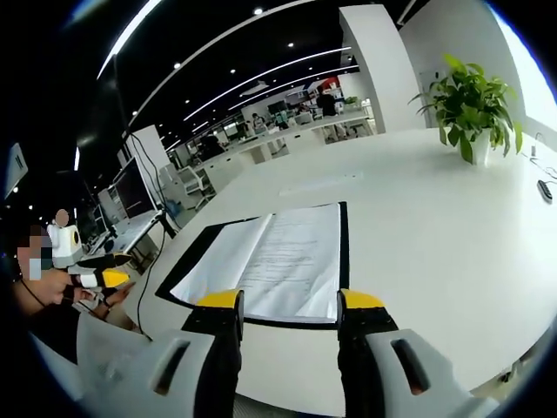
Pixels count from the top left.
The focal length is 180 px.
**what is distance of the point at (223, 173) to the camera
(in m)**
2.774 metres.

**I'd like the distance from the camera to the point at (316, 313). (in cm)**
The point at (316, 313) sits about 22.0 centimetres away.

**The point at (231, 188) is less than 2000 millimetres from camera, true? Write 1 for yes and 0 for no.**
1

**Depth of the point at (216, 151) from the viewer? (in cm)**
The depth is 440.5 centimetres.

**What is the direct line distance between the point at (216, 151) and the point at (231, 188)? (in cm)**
Close to 405.2 centimetres.

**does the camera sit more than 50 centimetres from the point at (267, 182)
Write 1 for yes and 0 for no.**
1

